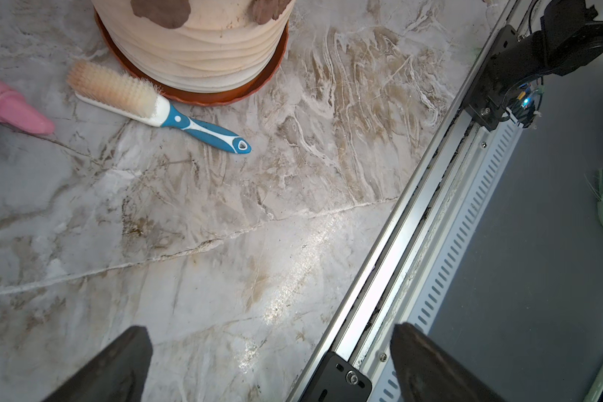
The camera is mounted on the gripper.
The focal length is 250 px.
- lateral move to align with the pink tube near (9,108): 9 in left.
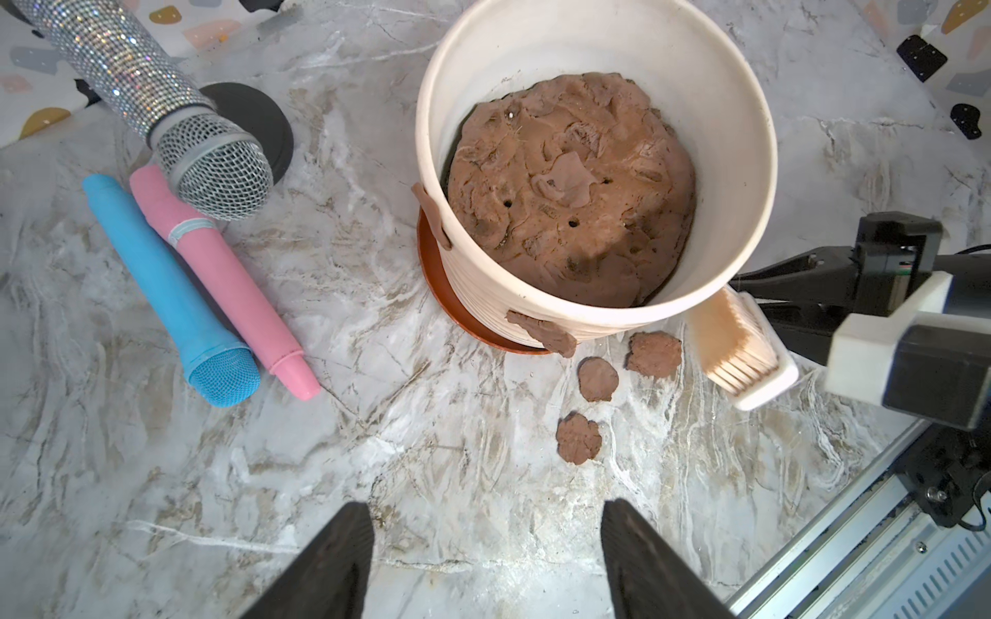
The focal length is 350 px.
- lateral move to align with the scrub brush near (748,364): 6 in right.
